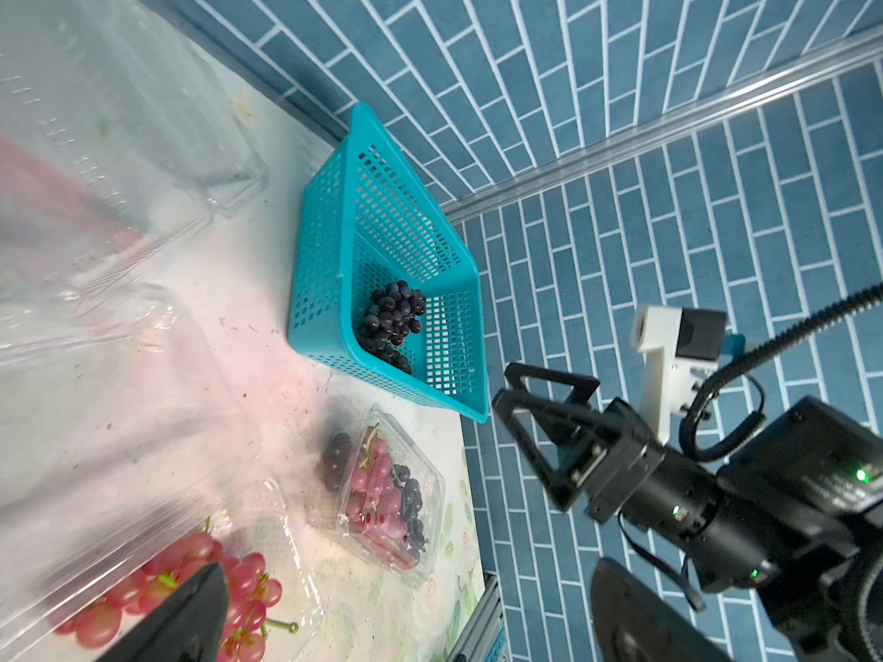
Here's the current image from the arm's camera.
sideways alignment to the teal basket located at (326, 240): left 3.2 inches
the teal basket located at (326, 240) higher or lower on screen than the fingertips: higher
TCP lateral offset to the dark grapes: left 0.8 inches
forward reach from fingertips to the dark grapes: 15.2 inches
